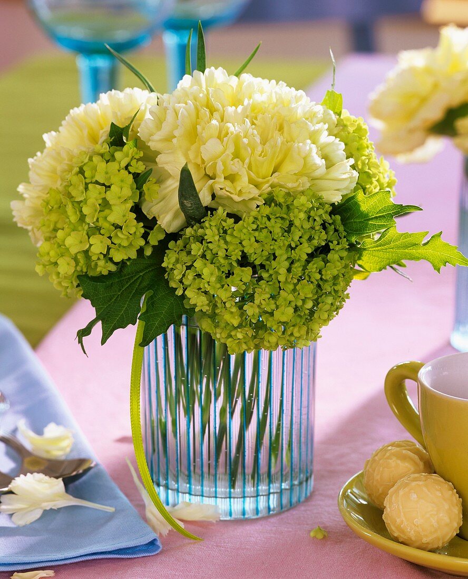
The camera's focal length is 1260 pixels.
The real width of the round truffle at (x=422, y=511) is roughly 3 centimetres.
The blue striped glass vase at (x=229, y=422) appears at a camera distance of 53 centimetres.
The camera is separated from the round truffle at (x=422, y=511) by 48 centimetres.
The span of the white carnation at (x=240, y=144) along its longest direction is 8 centimetres.
